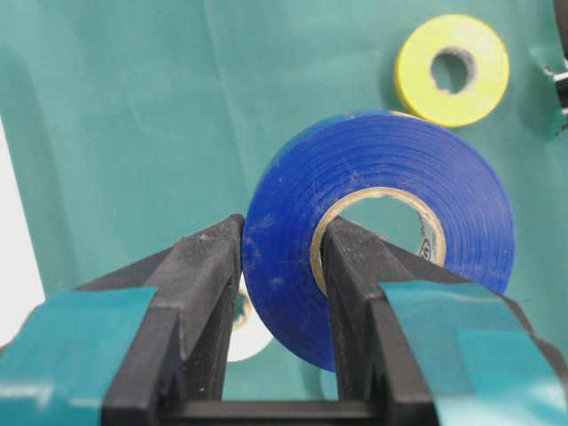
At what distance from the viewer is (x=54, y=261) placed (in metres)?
0.408

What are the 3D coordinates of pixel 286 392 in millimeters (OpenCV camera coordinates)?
(8, 136, 416)

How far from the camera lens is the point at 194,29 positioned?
15.85 inches

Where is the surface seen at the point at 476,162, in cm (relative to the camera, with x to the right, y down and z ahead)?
(5.1, -1.2, 14.2)

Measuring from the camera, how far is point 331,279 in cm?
13.4

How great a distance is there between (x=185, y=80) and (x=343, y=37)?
11.6 cm

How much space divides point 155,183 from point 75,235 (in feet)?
0.230

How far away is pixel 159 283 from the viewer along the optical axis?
0.104m

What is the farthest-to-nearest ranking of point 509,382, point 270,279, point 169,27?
point 169,27 > point 270,279 > point 509,382

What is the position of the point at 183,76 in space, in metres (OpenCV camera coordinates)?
(-0.066, -0.094, 0.404)

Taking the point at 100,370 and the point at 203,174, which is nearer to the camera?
the point at 100,370

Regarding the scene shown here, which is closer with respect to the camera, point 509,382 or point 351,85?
point 509,382

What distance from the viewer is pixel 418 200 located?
14.5 cm

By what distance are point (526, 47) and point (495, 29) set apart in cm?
2.6

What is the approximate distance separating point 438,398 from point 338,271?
54mm

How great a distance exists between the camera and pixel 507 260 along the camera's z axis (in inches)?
5.81

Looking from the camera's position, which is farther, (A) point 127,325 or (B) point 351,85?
(B) point 351,85

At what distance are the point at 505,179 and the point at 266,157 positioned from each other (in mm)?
173

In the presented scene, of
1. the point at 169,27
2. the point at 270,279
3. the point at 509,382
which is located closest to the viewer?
the point at 509,382

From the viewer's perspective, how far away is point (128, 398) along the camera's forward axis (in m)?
0.070

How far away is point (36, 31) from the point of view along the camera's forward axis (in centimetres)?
40.2

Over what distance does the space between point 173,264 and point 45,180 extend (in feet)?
1.079

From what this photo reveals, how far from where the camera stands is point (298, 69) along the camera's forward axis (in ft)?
1.326
